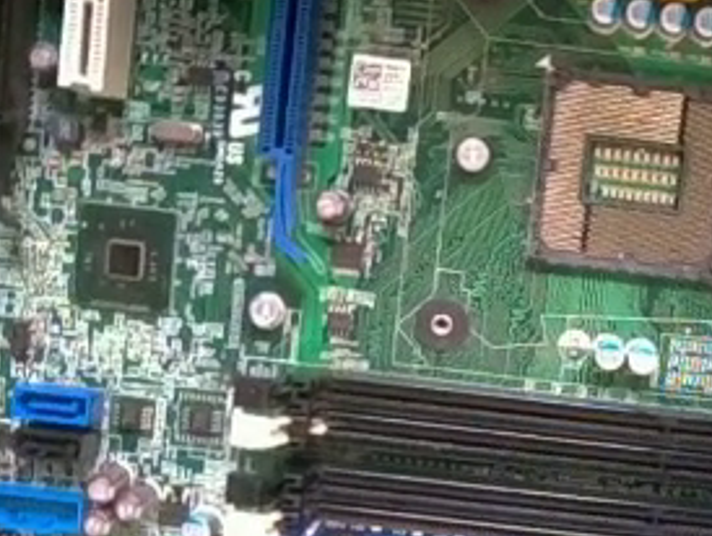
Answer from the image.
The green motherboard near (461, 248) appears at a camera distance of 9 in.
Taking depth into account, the spot at (66, 217) and the green motherboard near (461, 248) are 3 in apart.
A straight line from the spot at (196, 123) to the spot at (297, 97) would be 1 in long.
From the spot at (354, 136) to the spot at (666, 63) it is 3 in.
Measured from the camera, the spot at (354, 136) is 9 in away.
The z-distance from the camera to the spot at (708, 404) is 9 in.
The spot at (297, 97) has a depth from the camera of 9 in.
